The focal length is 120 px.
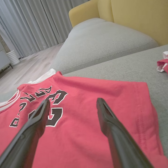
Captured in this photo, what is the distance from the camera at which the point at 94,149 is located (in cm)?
14.0

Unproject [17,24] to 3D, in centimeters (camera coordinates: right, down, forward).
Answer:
(-191.1, -173.9, 325.9)

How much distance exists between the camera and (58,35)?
11.447 ft

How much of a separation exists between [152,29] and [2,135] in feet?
2.405

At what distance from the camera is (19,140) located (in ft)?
0.201

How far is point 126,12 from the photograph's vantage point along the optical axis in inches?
36.65

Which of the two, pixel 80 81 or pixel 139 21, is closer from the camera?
pixel 80 81

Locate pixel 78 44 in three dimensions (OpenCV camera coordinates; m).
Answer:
(-0.038, -0.250, 0.760)

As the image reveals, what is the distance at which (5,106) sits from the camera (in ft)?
0.972

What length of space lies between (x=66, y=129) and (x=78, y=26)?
6.889ft

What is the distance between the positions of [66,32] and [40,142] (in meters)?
3.681

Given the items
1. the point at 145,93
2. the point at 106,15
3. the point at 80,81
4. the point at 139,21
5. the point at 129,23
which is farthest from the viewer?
the point at 106,15

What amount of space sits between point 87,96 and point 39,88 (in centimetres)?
17.1

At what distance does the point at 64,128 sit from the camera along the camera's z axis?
17.8 cm

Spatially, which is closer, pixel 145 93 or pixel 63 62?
pixel 145 93

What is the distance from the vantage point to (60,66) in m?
0.600

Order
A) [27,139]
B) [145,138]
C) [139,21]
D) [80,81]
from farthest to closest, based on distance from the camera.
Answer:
[139,21]
[80,81]
[145,138]
[27,139]

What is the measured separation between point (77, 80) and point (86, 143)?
0.444 feet

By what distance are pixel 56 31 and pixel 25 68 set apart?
1.663 m

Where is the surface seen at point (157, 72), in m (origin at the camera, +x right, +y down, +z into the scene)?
(0.143, -0.022, 0.242)

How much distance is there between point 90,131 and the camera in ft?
0.540

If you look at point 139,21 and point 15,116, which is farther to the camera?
point 139,21

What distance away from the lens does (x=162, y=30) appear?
539mm
